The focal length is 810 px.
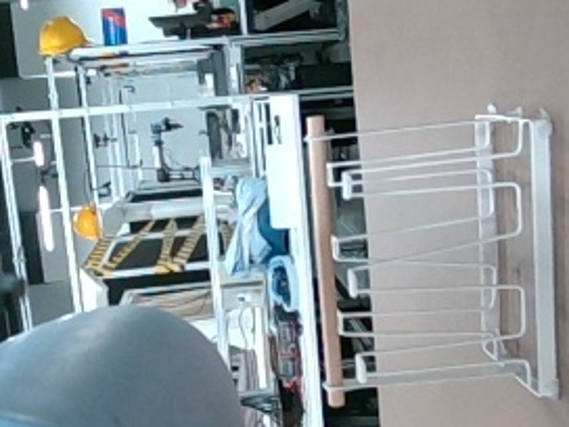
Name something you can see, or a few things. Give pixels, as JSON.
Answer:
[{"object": "rack", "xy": [444, 262]}]

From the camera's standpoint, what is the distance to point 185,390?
0.16 metres

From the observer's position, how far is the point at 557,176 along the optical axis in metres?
0.65

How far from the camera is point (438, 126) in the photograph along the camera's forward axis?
3.116 feet

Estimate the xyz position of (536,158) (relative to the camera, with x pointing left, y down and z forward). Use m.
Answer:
(-0.206, -0.045, 0.660)

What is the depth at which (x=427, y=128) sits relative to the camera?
1.02 metres

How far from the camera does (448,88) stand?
0.92 m

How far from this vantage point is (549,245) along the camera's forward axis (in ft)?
2.21

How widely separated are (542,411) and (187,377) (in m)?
0.64

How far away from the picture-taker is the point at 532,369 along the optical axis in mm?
726

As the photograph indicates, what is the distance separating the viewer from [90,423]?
12.3 cm

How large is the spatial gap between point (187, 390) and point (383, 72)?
1.13m

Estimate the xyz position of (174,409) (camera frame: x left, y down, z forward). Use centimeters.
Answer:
(2.0, 3.5, 14.5)
